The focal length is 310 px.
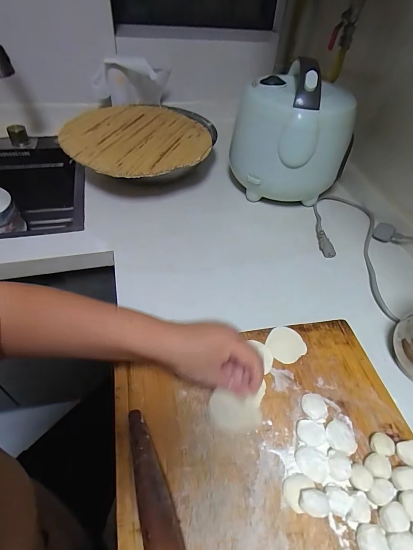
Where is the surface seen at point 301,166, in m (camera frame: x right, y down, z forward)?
(0.192, -0.218, 0.630)

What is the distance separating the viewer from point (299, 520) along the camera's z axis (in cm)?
31.9

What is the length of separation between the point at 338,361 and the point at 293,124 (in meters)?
0.433

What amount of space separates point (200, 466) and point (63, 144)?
0.637 metres

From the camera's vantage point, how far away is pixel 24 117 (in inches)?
34.22

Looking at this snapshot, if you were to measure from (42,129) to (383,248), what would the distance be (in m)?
0.955

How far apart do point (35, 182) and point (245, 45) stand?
75.7 cm

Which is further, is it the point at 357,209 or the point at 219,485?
the point at 357,209

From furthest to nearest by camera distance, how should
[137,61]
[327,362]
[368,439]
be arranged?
[137,61], [327,362], [368,439]

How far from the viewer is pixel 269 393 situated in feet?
1.327

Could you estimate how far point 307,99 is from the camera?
1.909 feet

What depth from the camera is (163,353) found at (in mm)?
323

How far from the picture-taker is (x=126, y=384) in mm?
397

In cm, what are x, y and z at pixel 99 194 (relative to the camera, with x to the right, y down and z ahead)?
(-25.0, -18.7, 72.9)

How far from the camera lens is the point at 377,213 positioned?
0.723 metres

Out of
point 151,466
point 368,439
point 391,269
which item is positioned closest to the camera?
point 151,466

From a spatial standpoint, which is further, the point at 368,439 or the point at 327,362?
the point at 327,362

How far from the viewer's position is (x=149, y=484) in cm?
30.3

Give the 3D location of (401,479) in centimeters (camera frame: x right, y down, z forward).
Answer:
(21.2, 22.3, 34.1)

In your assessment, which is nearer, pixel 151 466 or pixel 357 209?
pixel 151 466

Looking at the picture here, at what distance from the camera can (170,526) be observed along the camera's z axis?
28.5cm

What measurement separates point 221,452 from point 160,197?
1.814ft

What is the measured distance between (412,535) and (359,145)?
34.02 inches
